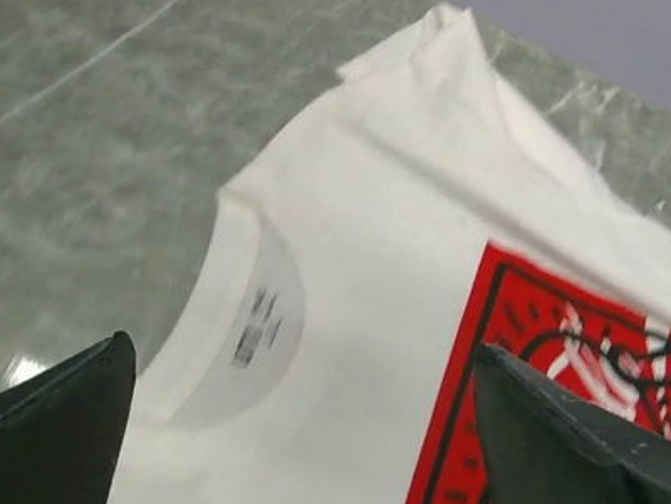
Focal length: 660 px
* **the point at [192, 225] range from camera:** 40.6 cm
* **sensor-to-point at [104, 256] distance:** 38.5 cm
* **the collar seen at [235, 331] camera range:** 39.1 cm
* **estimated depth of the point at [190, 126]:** 42.9 cm
